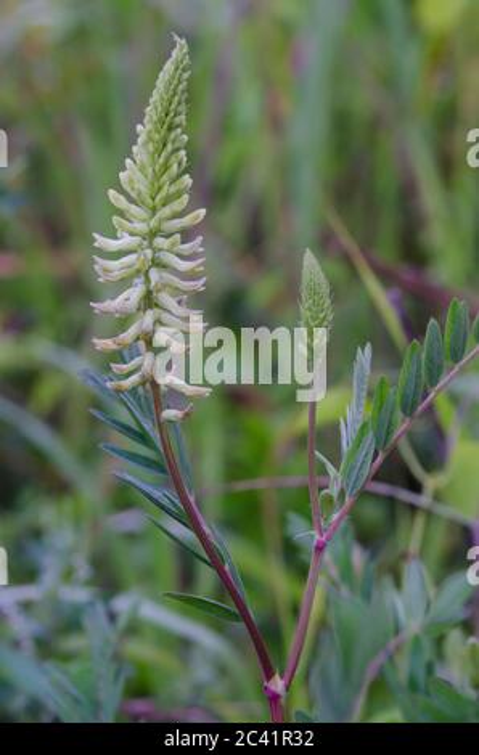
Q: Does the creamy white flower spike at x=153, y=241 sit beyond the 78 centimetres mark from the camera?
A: Nope
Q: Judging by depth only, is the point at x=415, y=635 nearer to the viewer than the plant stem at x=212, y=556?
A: Nope
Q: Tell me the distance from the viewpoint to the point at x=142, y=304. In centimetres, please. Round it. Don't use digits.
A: Fifty-two centimetres
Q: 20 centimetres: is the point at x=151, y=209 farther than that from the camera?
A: Yep
